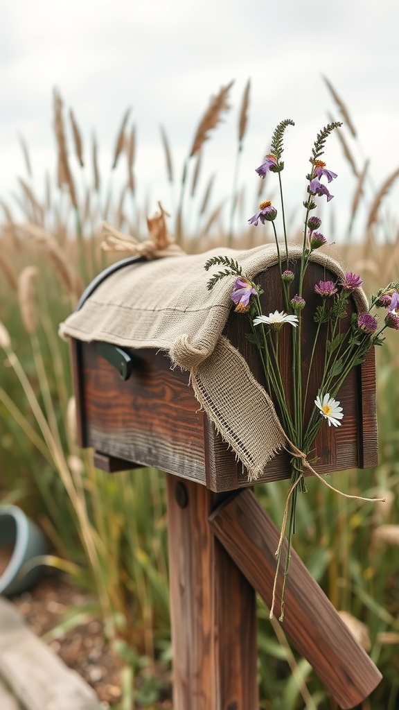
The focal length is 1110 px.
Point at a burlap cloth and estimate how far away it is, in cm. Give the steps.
Position in the image: (194, 336)
Edge pixels: (121, 268), (285, 437)
Apparent span = sqrt((285 - 121)^2 + (437 - 268)^2) = 235 px
Real span: about 25.0 cm
Depth = focal length * real span / apparent span = 1110 * 25.0 / 235 = 118.1 cm
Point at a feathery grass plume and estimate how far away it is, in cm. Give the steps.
Position in the image: (62, 150)
Edge pixels: (54, 89), (77, 210)
Apparent span = sqrt((77 - 54)^2 + (210 - 89)^2) = 123 px
Real span: about 22.0 cm
Depth = focal length * real span / apparent span = 1110 * 22.0 / 123 = 198.5 cm
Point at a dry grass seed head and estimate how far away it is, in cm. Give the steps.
Position in the image: (210, 117)
Edge pixels: (190, 156), (232, 81)
Apparent span = sqrt((232 - 190)^2 + (156 - 81)^2) = 86 px
Real span: about 13.0 cm
Depth = focal length * real span / apparent span = 1110 * 13.0 / 86 = 167.8 cm
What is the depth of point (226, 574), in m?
1.418
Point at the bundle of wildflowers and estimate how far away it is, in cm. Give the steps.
Position in the image: (293, 318)
Edge pixels: (282, 616), (293, 123)
Apparent span = sqrt((293 - 282)^2 + (616 - 123)^2) = 493 px
Real span: about 52.2 cm
Depth = focal length * real span / apparent span = 1110 * 52.2 / 493 = 117.5 cm
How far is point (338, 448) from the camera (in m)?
1.273
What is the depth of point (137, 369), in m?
1.378
